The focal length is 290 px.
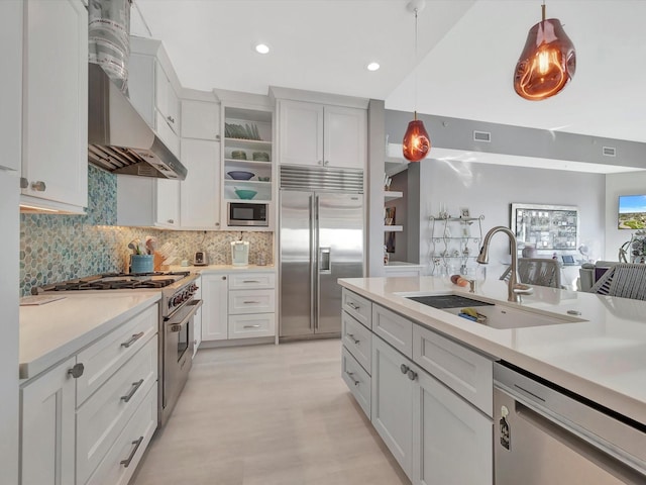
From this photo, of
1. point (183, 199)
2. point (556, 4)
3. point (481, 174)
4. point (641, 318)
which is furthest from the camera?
point (481, 174)

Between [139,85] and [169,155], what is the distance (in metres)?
1.10

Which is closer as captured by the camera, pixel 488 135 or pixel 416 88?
pixel 416 88

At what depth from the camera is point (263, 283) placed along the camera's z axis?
10.8 feet

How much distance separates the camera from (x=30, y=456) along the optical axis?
0.75 metres

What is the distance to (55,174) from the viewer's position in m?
1.12

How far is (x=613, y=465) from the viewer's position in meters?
0.58

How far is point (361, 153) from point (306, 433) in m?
3.00

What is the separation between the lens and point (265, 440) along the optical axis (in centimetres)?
175

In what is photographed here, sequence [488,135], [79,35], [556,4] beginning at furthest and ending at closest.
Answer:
[488,135]
[556,4]
[79,35]

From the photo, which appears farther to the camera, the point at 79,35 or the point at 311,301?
the point at 311,301

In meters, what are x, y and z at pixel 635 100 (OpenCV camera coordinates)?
(4.20, -1.91, 3.87)

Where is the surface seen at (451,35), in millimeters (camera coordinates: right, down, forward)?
(1184, -1899, 2648)

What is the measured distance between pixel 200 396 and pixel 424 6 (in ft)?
11.1

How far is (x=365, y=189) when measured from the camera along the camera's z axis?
3.64 m

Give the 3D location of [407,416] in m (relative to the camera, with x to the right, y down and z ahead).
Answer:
(0.39, 0.80, 1.32)

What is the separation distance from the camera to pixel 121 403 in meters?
1.26

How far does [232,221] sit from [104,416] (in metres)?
2.48

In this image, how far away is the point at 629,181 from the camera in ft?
20.4

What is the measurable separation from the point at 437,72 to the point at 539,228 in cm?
456

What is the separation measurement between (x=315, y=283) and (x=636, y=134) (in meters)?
6.59

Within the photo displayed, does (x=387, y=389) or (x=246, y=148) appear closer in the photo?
(x=387, y=389)

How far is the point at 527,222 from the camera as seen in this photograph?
233 inches
